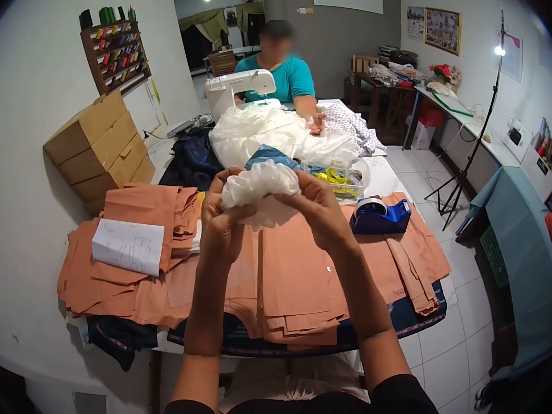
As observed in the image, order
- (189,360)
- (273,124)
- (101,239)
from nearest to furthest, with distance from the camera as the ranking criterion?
(189,360), (101,239), (273,124)

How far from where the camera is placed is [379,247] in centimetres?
50.6

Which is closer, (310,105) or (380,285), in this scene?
(380,285)

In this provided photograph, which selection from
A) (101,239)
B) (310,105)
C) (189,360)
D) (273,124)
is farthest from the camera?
(310,105)

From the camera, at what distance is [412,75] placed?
4.685 ft

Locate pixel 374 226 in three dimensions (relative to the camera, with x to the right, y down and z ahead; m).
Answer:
(0.262, 0.051, 0.516)

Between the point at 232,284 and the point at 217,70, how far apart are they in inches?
140.15

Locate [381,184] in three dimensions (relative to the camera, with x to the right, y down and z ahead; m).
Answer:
(0.359, -0.075, 0.653)

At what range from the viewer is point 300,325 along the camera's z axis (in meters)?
0.38

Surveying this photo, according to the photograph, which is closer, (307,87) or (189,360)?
(189,360)

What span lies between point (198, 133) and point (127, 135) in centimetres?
31.5

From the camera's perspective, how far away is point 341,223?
254 millimetres

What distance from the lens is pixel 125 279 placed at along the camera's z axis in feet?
1.34

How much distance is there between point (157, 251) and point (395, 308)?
1.945ft

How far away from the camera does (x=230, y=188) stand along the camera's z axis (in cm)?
25.3

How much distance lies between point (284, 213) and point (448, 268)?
0.51m

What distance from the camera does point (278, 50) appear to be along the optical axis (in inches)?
35.31

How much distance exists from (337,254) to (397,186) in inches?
20.47

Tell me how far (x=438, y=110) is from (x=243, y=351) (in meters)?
2.38

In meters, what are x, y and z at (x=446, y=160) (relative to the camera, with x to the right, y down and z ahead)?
(1.663, -0.445, 1.518)

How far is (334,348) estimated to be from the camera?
0.37m

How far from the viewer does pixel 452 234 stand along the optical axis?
1.30m

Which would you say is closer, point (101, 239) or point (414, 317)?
point (414, 317)
